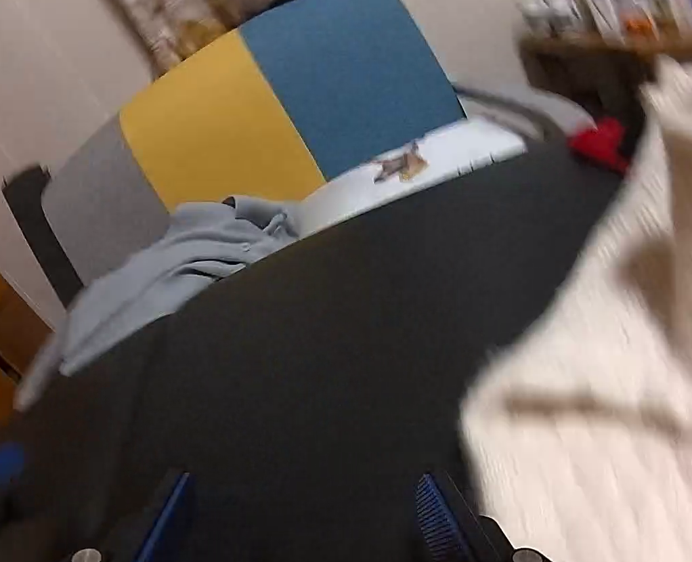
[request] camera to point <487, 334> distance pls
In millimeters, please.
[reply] 256 mm.
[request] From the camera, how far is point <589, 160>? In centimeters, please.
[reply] 37.1 cm.
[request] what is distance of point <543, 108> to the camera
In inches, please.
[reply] 22.3 in.
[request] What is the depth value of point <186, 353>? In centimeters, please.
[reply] 42.6 cm.
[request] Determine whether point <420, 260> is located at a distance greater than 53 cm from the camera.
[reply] No.
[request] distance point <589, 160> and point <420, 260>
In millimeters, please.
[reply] 222 mm.
